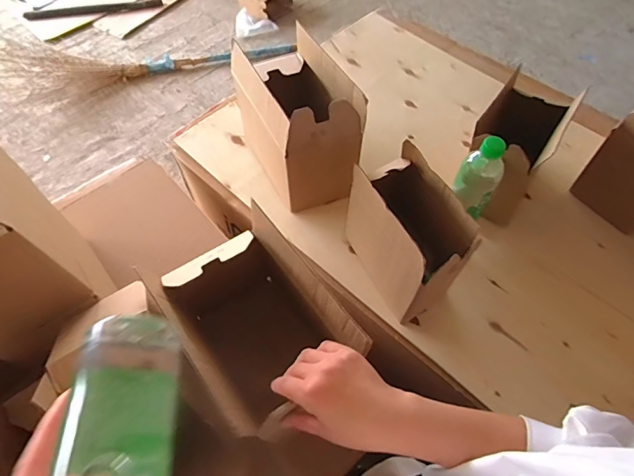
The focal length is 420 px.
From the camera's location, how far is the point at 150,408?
288 mm

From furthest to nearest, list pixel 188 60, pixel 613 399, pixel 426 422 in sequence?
1. pixel 188 60
2. pixel 613 399
3. pixel 426 422

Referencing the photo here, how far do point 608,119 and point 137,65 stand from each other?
227.1cm

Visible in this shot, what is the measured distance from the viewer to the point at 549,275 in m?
0.740

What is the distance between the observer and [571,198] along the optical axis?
0.834 metres

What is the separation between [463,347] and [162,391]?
1.627ft

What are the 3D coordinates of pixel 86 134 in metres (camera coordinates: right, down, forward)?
(-1.154, -0.517, 2.116)

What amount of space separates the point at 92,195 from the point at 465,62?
0.913m

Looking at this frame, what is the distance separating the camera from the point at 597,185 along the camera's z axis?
78.5 centimetres

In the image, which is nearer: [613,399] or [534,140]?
[613,399]

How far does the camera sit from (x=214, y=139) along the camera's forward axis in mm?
898

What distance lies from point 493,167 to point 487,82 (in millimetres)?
429

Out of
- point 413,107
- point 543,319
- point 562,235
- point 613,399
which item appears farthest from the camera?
point 413,107

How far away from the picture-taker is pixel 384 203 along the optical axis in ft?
1.866

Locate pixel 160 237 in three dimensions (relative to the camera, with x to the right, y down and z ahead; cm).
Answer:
(-28.7, -0.2, 77.7)

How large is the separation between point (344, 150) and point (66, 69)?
2.252m

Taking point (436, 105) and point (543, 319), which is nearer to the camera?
point (543, 319)

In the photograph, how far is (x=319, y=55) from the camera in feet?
2.318

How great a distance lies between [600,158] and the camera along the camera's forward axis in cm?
74.6

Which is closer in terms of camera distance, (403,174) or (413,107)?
(403,174)

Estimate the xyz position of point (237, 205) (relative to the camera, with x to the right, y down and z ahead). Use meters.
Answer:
(-0.154, -0.063, 0.823)

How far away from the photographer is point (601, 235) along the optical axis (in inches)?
30.98

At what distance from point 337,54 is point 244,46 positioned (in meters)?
1.601
